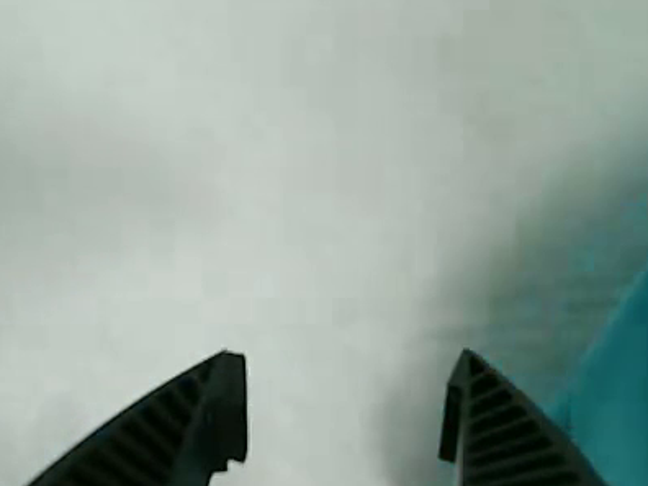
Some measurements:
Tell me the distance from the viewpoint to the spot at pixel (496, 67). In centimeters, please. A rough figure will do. Its depth is about 20 centimeters.
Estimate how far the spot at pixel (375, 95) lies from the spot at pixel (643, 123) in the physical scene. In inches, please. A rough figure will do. The distance is about 3 inches.
